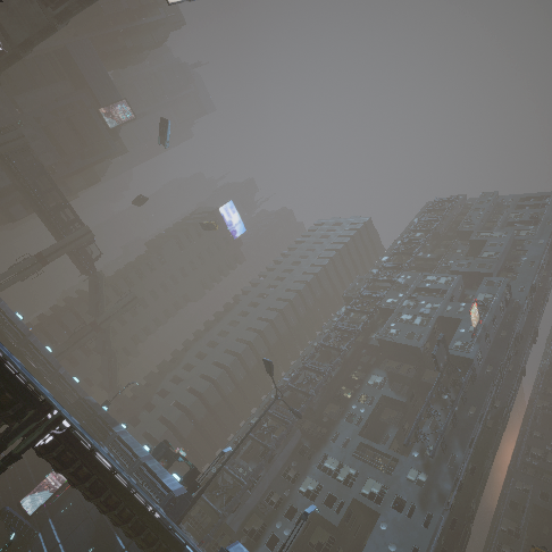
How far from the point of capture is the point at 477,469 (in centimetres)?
3954

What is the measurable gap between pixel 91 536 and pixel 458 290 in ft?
163

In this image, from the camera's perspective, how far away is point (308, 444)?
4336cm

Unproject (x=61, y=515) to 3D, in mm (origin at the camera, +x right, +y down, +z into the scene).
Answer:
(-17577, 19635, 30756)

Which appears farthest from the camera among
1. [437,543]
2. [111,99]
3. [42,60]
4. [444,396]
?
[111,99]

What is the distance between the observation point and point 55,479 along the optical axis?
34.7 m

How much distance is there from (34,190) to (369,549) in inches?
2517

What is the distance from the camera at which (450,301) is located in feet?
166

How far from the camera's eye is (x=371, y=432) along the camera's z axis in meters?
43.1

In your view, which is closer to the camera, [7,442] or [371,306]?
[7,442]

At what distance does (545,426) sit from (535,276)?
26.4m

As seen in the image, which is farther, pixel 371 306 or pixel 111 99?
pixel 111 99

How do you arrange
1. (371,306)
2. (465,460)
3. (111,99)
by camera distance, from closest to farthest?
(465,460)
(371,306)
(111,99)

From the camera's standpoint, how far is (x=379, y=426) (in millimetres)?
43213

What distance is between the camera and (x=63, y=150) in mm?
69367

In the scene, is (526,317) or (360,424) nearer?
(360,424)

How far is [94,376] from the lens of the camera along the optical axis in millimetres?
75819

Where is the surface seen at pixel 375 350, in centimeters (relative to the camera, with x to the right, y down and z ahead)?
(1385, 1027, 5078)

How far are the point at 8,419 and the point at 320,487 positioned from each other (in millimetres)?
31460

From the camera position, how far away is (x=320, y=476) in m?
39.6

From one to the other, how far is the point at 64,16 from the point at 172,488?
4930 centimetres

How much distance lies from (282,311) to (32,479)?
4451 cm

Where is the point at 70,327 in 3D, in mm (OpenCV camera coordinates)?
(-40204, 10094, 72052)
